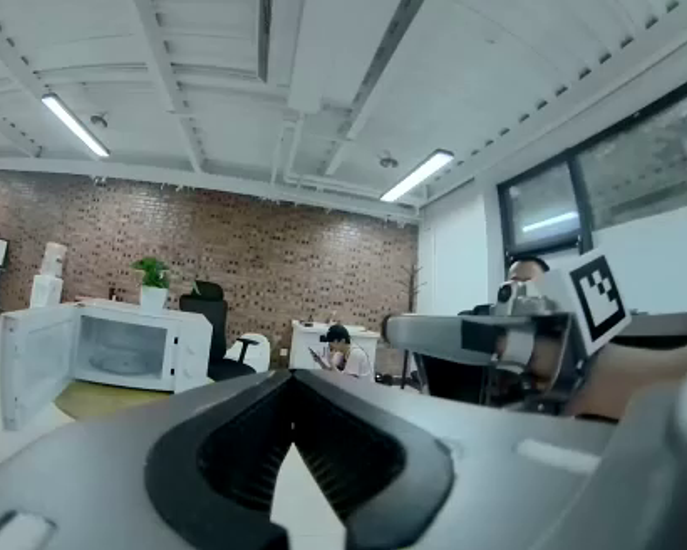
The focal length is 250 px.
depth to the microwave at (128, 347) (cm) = 77
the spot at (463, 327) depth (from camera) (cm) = 18
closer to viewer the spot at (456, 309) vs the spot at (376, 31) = spot at (376, 31)
